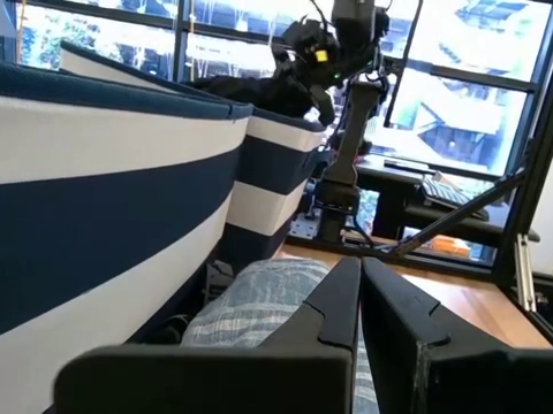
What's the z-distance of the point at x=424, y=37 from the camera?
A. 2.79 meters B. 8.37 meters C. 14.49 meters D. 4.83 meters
A
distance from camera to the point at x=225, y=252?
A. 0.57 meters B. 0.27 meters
A
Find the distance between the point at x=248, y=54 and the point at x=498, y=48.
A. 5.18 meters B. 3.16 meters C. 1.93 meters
C
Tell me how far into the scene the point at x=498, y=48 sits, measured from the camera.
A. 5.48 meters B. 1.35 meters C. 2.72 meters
C
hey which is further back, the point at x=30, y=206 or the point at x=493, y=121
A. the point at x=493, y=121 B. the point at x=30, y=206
A
